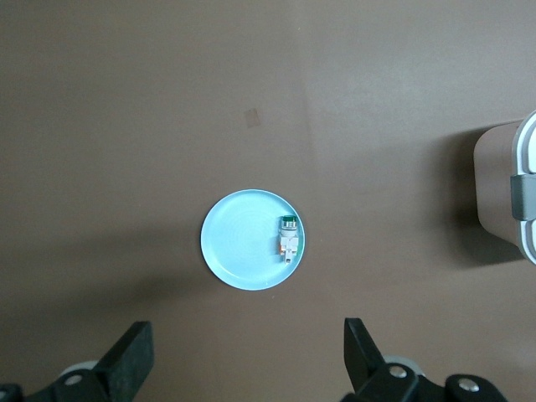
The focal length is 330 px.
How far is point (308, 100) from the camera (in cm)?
56.2
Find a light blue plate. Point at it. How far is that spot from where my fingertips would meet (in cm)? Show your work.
Where the fingertips would meet: pixel (250, 327), depth: about 16.4 cm
Light blue plate: pixel (240, 226), depth: about 58.6 cm
Ahead = object depth - fingertip depth = 58.6 - 16.4 = 42.2 cm
Right of the fingertips: about -4.4 cm
Down from the fingertips: about -2.3 cm
Total distance = sqrt(ahead^2 + right^2 + down^2) = sqrt(42.2^2 + (-4.4)^2 + (-2.3)^2) = 42.5 cm
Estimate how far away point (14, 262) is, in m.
0.588
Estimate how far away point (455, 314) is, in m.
0.623
